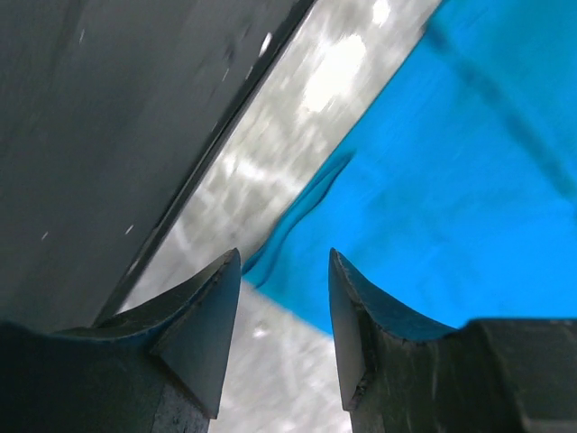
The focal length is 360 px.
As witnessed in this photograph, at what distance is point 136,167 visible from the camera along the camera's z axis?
159 mm

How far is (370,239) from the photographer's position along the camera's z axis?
0.19 m

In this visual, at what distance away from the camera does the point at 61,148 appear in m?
0.15

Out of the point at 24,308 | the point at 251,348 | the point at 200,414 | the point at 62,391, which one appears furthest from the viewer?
the point at 251,348

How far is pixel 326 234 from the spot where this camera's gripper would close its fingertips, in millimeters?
43

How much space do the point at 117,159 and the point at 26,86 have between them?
0.138ft

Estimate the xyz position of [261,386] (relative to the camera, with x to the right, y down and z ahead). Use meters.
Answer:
(-0.021, 0.105, 0.216)

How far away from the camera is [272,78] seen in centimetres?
16.0

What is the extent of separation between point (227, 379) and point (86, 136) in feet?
0.50

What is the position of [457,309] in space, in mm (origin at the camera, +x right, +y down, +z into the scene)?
(103, 60, 224)

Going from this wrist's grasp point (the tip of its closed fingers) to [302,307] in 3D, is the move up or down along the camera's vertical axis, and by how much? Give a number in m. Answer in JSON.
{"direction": "down", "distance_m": 0.033}

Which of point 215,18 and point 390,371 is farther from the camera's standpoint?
point 215,18

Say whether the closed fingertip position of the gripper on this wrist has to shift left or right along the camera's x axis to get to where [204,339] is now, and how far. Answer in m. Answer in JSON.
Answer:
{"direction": "left", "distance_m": 0.019}

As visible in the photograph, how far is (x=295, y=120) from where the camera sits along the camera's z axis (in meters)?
0.17

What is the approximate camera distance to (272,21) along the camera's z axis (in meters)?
0.15

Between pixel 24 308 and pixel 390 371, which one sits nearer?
pixel 390 371

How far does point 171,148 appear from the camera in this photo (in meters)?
0.16

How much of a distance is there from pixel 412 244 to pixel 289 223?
0.238ft

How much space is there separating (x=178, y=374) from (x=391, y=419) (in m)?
0.04

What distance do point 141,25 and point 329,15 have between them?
0.260 feet

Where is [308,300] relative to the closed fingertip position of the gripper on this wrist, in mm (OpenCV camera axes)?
(13, 30, 49)

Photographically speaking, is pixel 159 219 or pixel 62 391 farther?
pixel 159 219

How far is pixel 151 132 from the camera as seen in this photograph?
0.510 ft

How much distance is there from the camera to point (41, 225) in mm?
158

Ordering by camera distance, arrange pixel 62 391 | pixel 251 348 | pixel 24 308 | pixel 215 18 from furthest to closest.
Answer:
1. pixel 251 348
2. pixel 24 308
3. pixel 215 18
4. pixel 62 391

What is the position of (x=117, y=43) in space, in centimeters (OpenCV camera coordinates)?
(-7.2, -6.9, 14.1)

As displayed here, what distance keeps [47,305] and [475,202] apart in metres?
0.23
